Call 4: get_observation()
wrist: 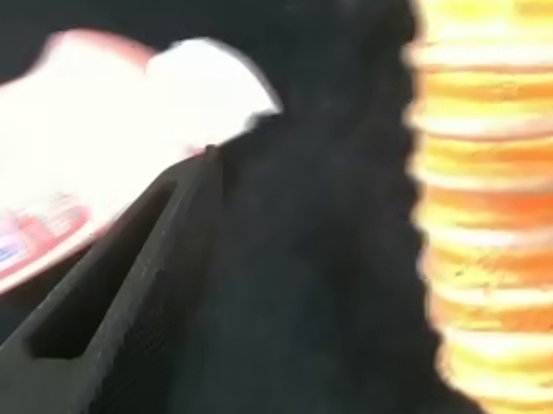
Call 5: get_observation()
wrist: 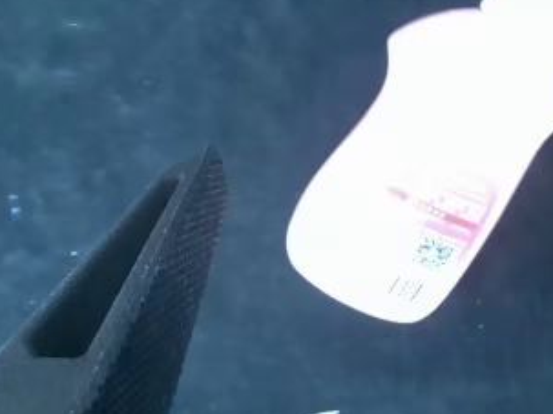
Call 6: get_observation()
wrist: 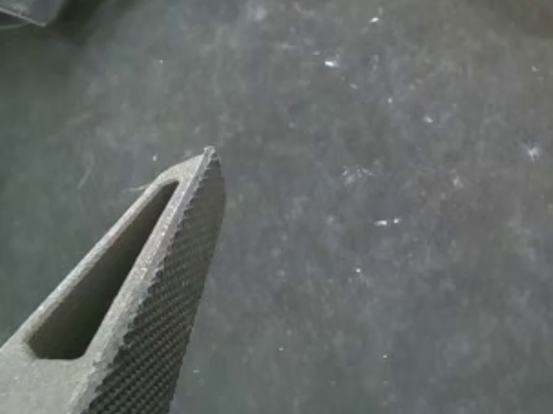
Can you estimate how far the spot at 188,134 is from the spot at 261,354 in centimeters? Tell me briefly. ~12.5 cm
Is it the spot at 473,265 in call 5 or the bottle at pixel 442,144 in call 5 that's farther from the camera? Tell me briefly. Probably the spot at 473,265 in call 5.
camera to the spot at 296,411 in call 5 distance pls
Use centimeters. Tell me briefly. Approximately 25.7 cm.
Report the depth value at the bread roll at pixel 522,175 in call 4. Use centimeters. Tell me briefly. 12.8 cm, roughly.
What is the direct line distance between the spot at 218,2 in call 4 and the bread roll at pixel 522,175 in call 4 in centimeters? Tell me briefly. Best guess: 9.5 cm.
